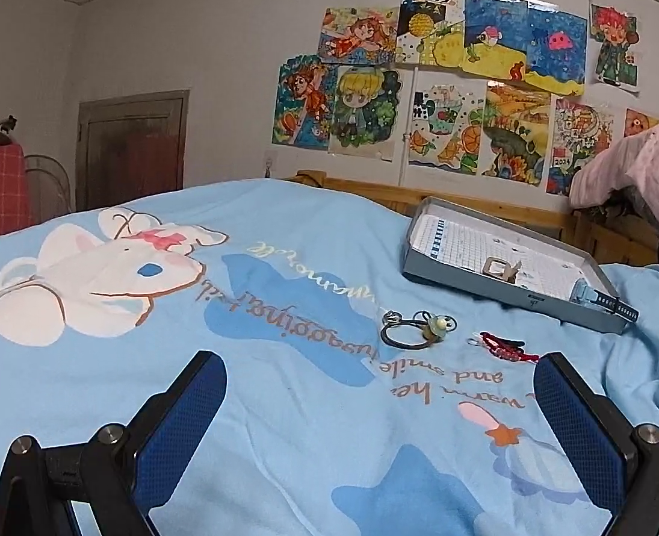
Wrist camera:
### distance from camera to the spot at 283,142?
Roughly 1432 mm.

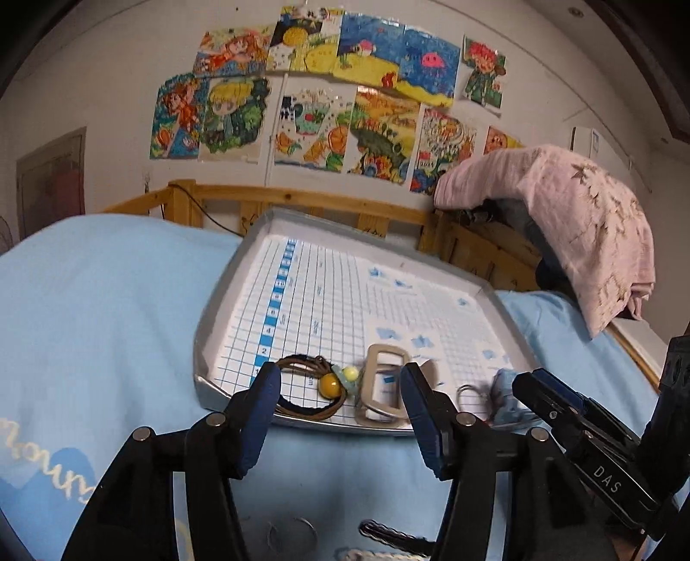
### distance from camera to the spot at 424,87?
Roughly 750 mm.

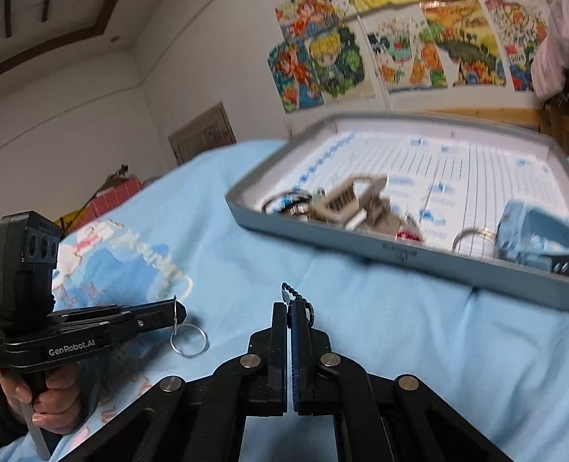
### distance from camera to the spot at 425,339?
Roughly 114 mm.

